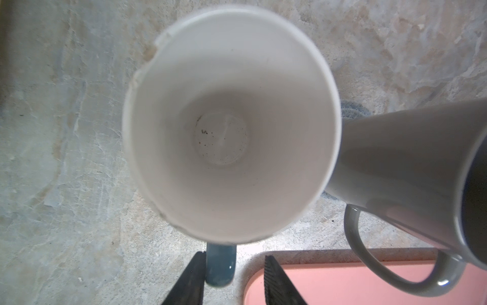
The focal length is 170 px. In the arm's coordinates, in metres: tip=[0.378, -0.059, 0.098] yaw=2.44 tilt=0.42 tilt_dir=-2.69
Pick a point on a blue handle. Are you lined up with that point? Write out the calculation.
Blue handle: pixel (220, 264)
Where the gripper would land: (236, 256)
Error right in the picture ≈ -0.009 m
Error up in the picture ≈ 0.006 m (measured parallel to the ground, though from here the point appears below the landing spot)
Picture right, in the arm's axes = (cos(yaw), sin(yaw)) = (cos(2.44), sin(2.44)) = (-0.764, 0.645)
Picture up, in the arm's axes = (-sin(yaw), cos(yaw)) = (-0.645, -0.764)
Move = error right × picture right + error up × picture up = -0.009 × (-0.764, 0.645) + 0.006 × (-0.645, -0.764) = (0.003, -0.010) m
New position = tip + move = (0.378, -0.059) + (0.003, -0.010) = (0.381, -0.069) m
Length of the move = √(0.003² + (-0.010)²) = 0.010 m
Lined up (within 0.02 m)? 0.010 < 0.02, so yes
